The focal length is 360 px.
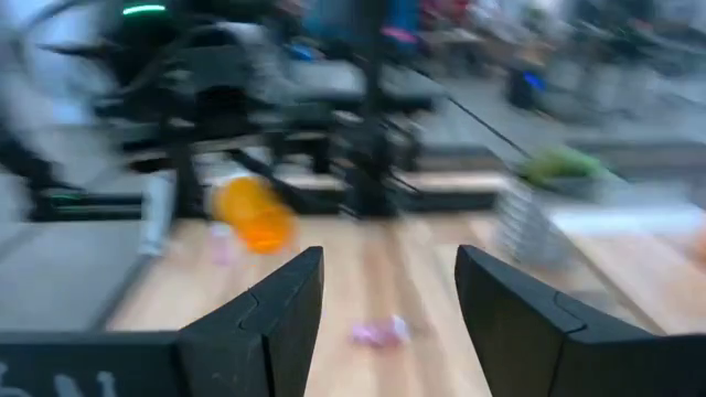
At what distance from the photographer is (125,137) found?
29.5 centimetres

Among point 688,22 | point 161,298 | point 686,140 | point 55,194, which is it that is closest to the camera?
point 161,298

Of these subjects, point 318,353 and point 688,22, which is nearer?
point 318,353

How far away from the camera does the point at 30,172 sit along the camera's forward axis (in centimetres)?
61.7

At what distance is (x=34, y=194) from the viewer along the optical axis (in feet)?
2.076

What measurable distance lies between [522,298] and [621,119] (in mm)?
5355

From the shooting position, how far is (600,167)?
1.755 ft

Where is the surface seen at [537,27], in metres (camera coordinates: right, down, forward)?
(2.352, -2.273, 4.716)

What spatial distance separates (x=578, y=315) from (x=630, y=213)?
17.82 inches

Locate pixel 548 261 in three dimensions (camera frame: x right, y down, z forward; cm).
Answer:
(29.1, 9.8, 55.2)

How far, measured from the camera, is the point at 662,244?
36.6 centimetres

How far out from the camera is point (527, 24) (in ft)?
15.615

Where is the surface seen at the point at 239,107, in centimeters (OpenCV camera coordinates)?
(-10.6, -8.1, 31.7)

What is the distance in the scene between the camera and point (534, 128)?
399.6 centimetres

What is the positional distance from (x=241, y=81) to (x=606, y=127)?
4.793 meters

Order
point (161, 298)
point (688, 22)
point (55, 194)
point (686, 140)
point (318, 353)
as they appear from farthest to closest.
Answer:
point (688, 22) → point (686, 140) → point (55, 194) → point (161, 298) → point (318, 353)

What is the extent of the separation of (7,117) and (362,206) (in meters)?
0.613

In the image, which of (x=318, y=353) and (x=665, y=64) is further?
(x=665, y=64)

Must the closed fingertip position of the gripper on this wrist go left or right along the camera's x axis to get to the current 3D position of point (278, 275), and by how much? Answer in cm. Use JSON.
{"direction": "left", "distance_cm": 2.9}

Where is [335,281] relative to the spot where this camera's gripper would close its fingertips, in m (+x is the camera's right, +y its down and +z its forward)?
(-0.046, 0.104, 0.421)

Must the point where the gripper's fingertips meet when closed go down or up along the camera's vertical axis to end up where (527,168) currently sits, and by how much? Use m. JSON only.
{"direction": "up", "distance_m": 0.066}

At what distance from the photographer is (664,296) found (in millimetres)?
300

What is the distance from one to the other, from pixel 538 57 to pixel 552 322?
567.0 centimetres

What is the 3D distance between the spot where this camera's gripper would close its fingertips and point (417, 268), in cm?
46.8

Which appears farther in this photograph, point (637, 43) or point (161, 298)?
point (637, 43)

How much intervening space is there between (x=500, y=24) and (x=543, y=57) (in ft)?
2.412

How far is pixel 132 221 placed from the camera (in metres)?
0.681
